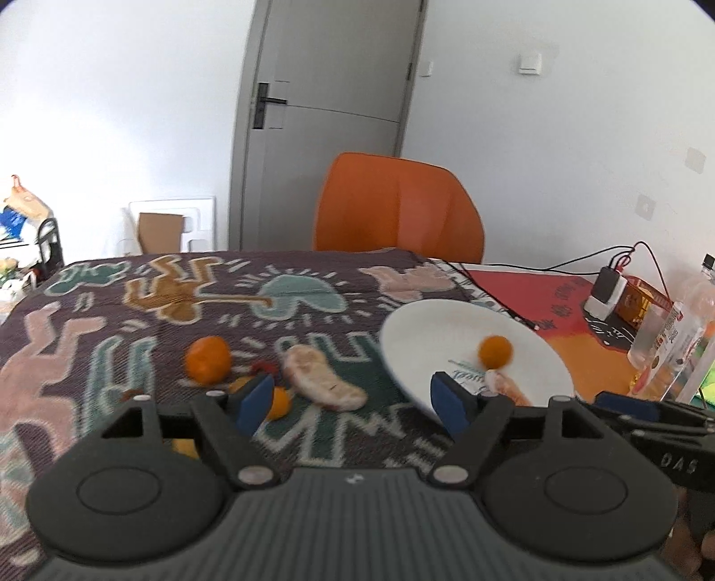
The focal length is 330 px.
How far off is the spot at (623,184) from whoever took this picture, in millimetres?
628
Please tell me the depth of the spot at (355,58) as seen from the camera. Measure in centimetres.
136.8
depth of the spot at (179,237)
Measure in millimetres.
1469
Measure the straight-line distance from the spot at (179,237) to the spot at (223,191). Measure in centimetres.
31.8
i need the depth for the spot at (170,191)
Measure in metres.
1.395
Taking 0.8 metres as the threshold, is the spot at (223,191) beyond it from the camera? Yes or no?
Yes.
